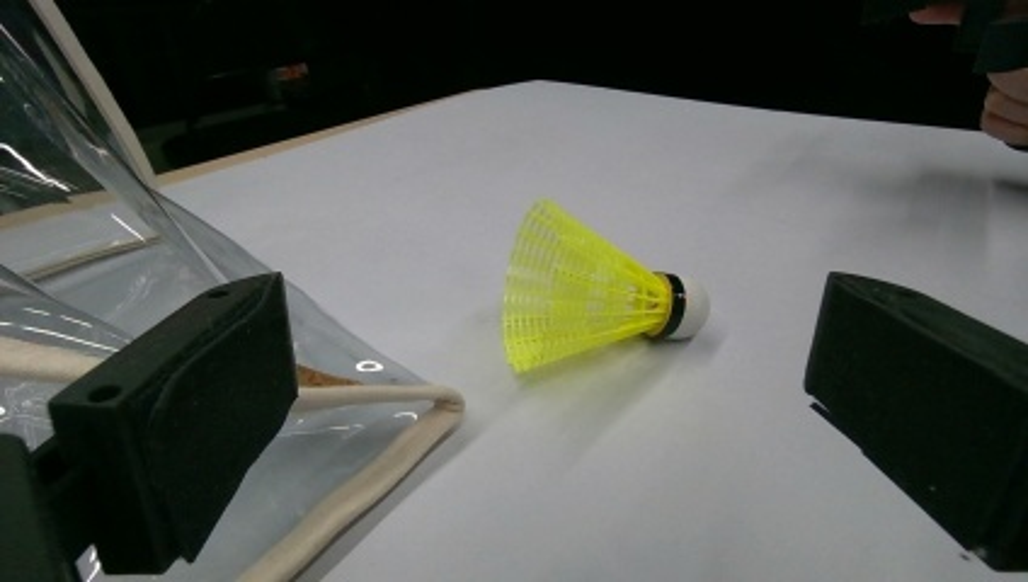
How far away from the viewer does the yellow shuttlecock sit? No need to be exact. 200 mm
